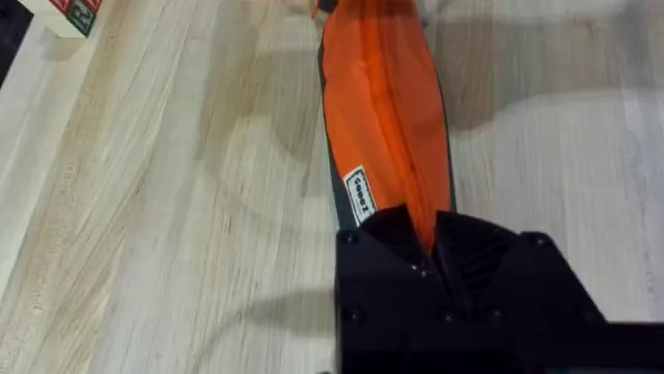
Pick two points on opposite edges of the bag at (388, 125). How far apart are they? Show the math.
True size ~ 7.3 cm
Opposite edges: (327, 134), (444, 117)
Size in the image = sqrt((444 - 327)**2 + (134 - 117)**2) = 118 px
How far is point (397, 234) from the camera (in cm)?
16.3
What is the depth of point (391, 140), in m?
0.200
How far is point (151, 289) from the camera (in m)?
0.284
